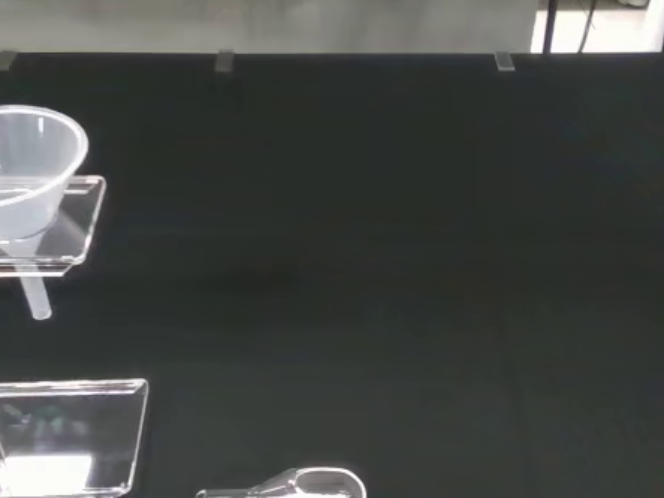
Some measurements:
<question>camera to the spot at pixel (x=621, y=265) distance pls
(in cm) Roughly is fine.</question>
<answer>76</answer>
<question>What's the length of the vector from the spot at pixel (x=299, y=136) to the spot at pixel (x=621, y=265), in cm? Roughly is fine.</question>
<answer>33</answer>
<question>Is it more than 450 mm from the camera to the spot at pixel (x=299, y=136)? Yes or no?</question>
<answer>Yes</answer>
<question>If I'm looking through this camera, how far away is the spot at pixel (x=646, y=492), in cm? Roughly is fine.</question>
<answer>58</answer>
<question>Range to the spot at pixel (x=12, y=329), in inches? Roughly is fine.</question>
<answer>27</answer>
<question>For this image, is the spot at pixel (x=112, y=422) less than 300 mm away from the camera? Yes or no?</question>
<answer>No</answer>
